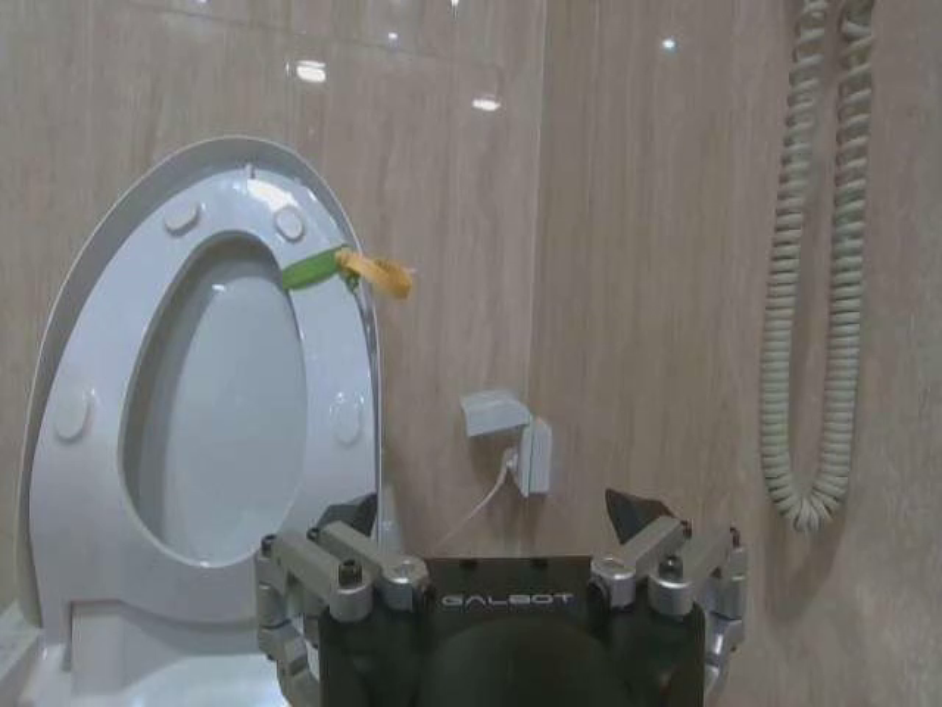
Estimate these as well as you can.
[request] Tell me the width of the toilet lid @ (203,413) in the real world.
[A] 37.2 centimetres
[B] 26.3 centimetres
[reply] A
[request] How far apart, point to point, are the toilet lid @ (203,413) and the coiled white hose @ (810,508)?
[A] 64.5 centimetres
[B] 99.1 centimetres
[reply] A
